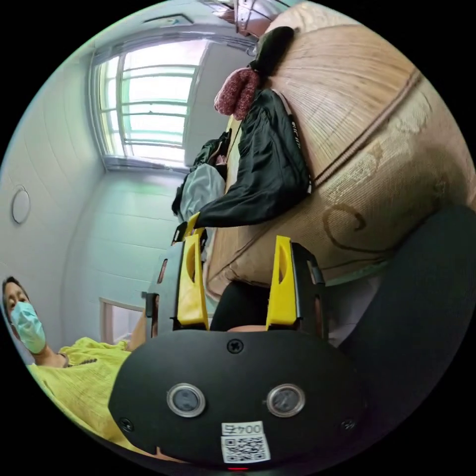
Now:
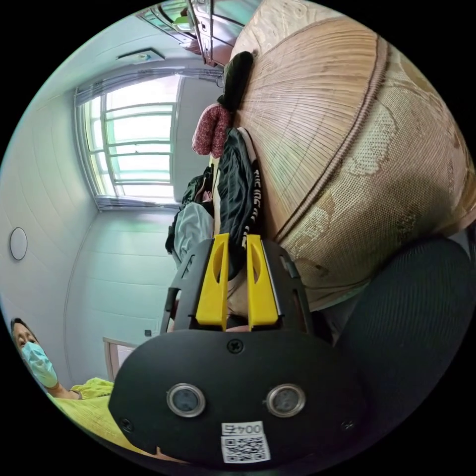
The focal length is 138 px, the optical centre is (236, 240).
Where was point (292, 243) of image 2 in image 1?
[332, 188]
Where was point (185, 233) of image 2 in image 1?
[193, 195]
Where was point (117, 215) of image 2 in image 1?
[124, 176]
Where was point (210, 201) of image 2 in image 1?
[224, 164]
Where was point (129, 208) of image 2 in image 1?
[137, 169]
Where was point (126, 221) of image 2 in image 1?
[132, 182]
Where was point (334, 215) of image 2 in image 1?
[382, 160]
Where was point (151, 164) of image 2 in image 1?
[165, 125]
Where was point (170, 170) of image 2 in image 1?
[183, 133]
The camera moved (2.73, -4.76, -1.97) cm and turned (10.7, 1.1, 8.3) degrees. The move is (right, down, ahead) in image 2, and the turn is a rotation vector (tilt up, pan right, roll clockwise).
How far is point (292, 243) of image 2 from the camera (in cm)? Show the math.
Same point in image 1: (332, 188)
Lens distortion: too large to triangulate
Depth by eye ≈ 14.6 cm
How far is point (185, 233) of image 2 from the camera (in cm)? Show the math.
Same point in image 1: (193, 195)
Lens distortion: small
Corrected for the turn = (193, 195) rotated by (-10.7, -1.1, -8.3) degrees = (188, 228)
Parallax in y = 228 − 233 = -5 px, too small to triangulate
Depth by eye ≈ 102.1 cm
